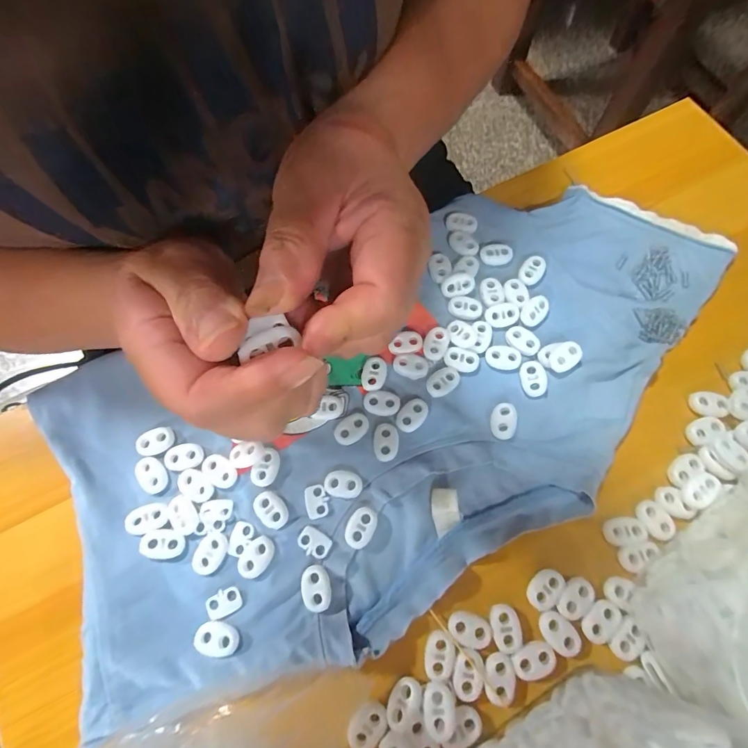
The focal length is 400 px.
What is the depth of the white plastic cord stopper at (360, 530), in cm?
22.7
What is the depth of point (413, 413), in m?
0.24
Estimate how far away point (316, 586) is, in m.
0.21
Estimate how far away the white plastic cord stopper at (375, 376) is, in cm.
25.5
